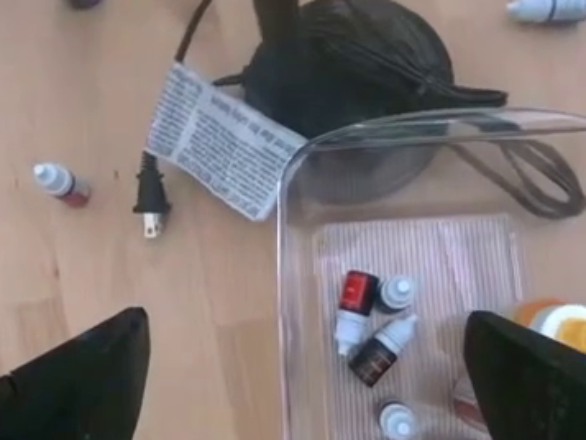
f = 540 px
is the printed paper tag @ (x=233, y=148) thinner than 4 inches across
(yes/no) yes
Tell me how long the printed paper tag @ (x=233, y=148) is, end to end. Answer in a sentence. I'd say 3.3 inches.
Estimate depth: the printed paper tag @ (x=233, y=148). Tell me briefly. Roughly 12.2 inches.
